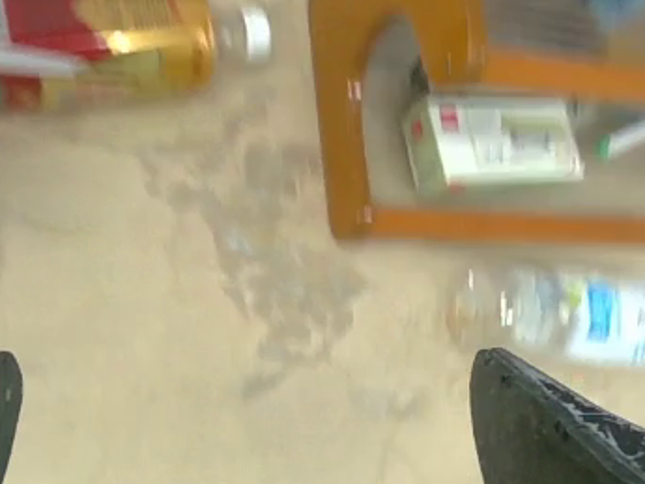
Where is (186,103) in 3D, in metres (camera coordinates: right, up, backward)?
(-0.088, 0.088, -0.511)

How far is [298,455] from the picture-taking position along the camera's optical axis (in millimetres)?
478

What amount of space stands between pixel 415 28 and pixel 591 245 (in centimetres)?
25.9

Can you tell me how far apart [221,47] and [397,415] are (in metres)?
0.265

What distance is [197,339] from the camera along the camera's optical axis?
1.550 ft

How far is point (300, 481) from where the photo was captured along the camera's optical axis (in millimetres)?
474

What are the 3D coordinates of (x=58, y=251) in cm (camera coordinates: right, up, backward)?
(-15.1, -0.5, -45.4)

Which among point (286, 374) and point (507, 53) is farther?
point (286, 374)

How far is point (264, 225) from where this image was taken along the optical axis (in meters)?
0.509

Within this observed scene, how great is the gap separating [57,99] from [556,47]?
287 millimetres

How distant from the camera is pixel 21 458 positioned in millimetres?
417

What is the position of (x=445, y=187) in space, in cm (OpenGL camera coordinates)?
(7.7, 3.4, -51.3)

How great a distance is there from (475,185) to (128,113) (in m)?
0.225

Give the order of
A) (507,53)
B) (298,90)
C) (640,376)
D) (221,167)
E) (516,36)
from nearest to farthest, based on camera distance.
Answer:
(507,53) → (516,36) → (221,167) → (298,90) → (640,376)

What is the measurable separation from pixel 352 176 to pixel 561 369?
0.205m

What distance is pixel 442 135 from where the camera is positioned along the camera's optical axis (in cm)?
51.4

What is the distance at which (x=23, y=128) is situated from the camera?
46.5 centimetres

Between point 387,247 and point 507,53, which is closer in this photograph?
point 507,53

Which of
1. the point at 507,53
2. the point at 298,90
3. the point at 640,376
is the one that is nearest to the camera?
the point at 507,53

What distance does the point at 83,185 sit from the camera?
0.470m

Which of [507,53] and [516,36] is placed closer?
[507,53]

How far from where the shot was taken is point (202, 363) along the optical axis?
0.470m

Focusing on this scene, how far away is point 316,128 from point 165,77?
0.122 metres
